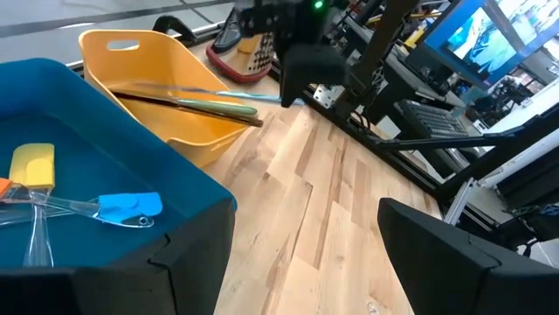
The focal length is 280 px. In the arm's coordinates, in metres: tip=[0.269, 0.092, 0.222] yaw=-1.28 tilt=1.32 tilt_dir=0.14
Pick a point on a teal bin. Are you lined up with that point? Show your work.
Teal bin: pixel (113, 158)
Where the gripper would land if lowered straight down: below the image
Error right in the image ~ -0.123 m
Error up in the image ~ 0.184 m
Image right, in the arm's axes = (cos(yaw), sin(yaw)) = (cos(-1.28), sin(-1.28)) = (0.287, -0.958)
Image up, in the arm's axes = (-sin(yaw), cos(yaw)) = (0.958, 0.287)
Move = error right * image right + error up * image up = -0.123 * (0.287, -0.958) + 0.184 * (0.958, 0.287) = (0.141, 0.171) m
Target = tip + move = (0.269, 0.092) + (0.141, 0.171) = (0.410, 0.263) m
Length of the move = sqrt(0.141**2 + 0.171**2) = 0.222 m
Lined up (within 0.02 m)? 0.222 >= 0.02, so no
